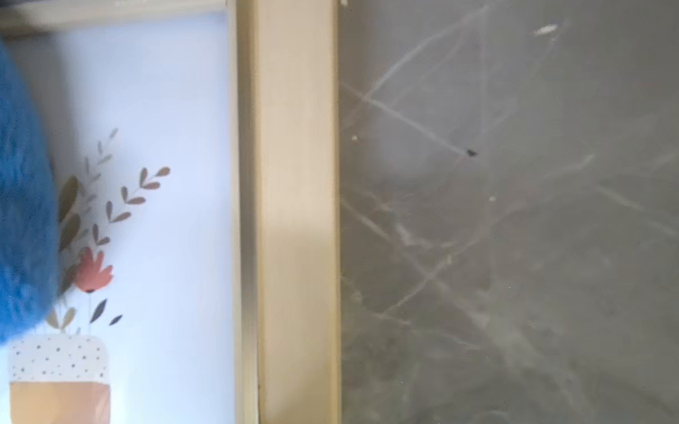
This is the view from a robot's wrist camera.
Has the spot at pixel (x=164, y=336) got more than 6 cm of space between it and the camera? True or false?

True

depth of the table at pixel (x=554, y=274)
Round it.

Approximately 10 cm

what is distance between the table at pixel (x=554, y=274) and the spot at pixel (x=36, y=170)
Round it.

Approximately 13 cm

